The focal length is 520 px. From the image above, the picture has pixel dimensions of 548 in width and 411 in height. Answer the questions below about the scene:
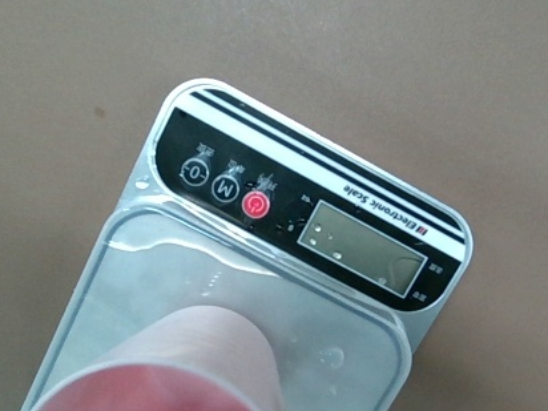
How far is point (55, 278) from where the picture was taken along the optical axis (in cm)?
25.6

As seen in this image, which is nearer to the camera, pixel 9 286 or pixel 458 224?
pixel 458 224

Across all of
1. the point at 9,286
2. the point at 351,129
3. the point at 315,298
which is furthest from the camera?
the point at 9,286

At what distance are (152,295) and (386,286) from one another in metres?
0.101

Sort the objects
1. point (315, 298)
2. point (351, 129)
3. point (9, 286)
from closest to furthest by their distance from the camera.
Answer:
point (315, 298) < point (351, 129) < point (9, 286)

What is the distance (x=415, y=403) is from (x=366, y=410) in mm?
50

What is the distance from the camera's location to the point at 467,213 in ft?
0.784

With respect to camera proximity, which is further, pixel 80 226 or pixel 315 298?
pixel 80 226

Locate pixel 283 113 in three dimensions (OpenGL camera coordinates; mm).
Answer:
(5, 41, -239)

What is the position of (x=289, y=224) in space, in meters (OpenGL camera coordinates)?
(0.007, -0.008, -0.223)

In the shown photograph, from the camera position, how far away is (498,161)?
235 mm

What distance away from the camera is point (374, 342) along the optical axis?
21.2 centimetres

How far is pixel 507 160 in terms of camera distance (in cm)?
23.5

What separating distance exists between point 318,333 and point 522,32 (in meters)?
0.159

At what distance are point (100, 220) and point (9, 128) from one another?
0.058 metres

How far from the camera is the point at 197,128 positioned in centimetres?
22.1

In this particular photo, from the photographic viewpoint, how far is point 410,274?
22.3 centimetres

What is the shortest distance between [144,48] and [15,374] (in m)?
0.175

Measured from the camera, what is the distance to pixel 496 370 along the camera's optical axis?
0.814ft

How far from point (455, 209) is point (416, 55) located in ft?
0.237

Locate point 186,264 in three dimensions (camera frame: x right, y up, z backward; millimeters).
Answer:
(-36, -24, -214)

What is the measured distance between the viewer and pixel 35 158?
0.249 metres

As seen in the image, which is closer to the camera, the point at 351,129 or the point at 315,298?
the point at 315,298
